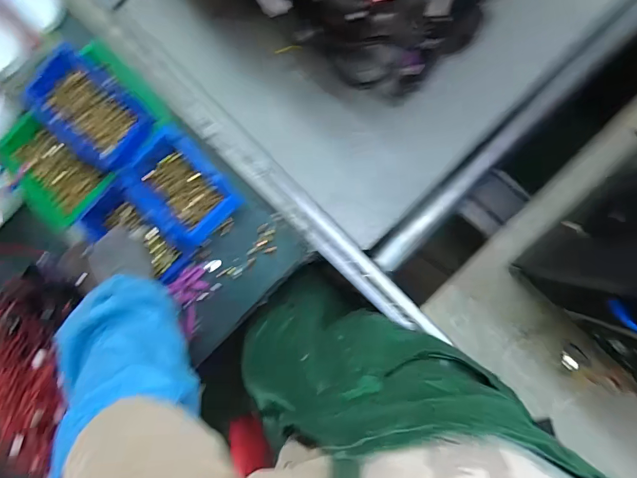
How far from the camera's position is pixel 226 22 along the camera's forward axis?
0.64 m

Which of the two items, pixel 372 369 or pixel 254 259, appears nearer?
pixel 372 369

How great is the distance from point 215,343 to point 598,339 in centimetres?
56.1

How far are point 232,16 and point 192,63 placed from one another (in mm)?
102

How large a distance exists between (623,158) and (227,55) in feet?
1.98

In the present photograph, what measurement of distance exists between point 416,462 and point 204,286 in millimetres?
473

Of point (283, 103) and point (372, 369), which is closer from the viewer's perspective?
point (372, 369)

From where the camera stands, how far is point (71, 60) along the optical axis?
1.776 ft

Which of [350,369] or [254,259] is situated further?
[254,259]

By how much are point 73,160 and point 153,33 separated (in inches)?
10.31

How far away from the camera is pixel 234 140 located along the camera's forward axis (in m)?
0.64

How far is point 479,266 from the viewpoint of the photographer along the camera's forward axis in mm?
594

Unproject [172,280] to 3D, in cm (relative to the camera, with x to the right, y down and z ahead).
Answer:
(-23.5, 6.7, 60.8)

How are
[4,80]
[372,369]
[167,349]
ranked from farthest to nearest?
[4,80]
[372,369]
[167,349]

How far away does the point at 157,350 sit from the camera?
1.205 ft

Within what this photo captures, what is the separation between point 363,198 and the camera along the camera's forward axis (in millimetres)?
629

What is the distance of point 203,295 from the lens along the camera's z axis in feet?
2.00

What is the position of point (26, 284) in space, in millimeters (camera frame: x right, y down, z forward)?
(-498, 78, 631)

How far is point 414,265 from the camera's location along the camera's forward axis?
0.85 m

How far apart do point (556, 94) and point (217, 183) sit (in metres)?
0.53

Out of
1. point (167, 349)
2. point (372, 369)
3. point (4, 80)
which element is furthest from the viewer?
point (4, 80)

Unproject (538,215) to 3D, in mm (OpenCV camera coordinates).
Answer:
(320, -34, 592)

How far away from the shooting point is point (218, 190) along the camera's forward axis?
609 mm
